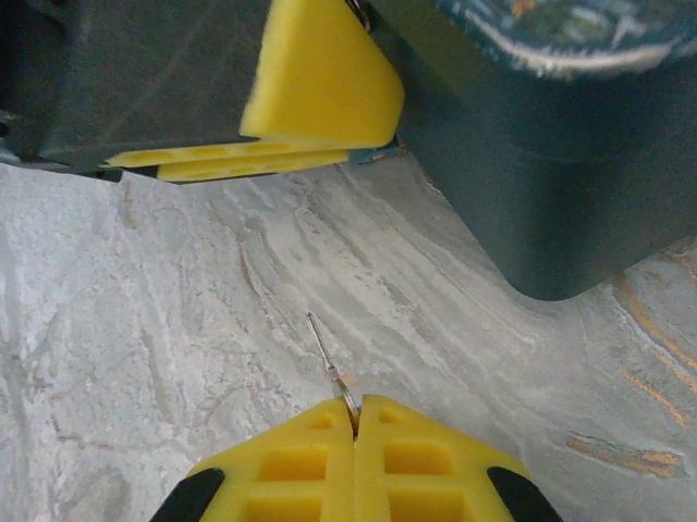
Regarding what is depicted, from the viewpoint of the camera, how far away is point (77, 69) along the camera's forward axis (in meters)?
0.068

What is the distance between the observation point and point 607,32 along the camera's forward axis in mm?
46

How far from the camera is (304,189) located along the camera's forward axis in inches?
6.94

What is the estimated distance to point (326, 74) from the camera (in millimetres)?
82

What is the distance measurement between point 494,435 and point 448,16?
103 millimetres

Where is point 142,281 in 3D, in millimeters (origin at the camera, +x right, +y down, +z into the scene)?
(-98, 9, 200)

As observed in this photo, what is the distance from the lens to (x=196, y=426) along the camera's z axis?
0.518 feet

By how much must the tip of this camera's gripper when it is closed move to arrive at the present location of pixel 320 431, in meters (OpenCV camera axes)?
(-0.006, -0.005, -0.017)

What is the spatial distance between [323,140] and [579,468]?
100 mm

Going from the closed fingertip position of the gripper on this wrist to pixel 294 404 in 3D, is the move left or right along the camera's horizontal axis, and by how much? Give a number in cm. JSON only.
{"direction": "left", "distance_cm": 2.0}

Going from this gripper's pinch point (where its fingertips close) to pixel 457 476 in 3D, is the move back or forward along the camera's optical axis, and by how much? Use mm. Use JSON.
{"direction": "back", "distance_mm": 32}

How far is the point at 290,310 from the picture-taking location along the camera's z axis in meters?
0.158

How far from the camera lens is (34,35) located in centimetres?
6.9

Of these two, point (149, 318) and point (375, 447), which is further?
point (149, 318)

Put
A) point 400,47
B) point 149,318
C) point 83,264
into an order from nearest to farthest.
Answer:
1. point 400,47
2. point 149,318
3. point 83,264

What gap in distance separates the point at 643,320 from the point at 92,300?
23.0 centimetres

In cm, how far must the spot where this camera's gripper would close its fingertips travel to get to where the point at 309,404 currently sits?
5.2

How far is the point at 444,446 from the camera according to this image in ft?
0.230

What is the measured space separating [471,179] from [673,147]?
0.039 m

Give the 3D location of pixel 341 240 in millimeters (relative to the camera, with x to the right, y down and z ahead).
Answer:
(-3, -8, 159)

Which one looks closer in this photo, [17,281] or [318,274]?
[318,274]

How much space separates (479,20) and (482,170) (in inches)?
1.46

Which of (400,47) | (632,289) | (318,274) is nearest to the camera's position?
(400,47)

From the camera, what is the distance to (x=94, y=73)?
6.8 cm

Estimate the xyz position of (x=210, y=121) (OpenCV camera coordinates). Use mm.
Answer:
(-24, -25, 74)

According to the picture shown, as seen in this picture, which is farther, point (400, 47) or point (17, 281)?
point (17, 281)

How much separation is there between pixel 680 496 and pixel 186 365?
0.159 metres
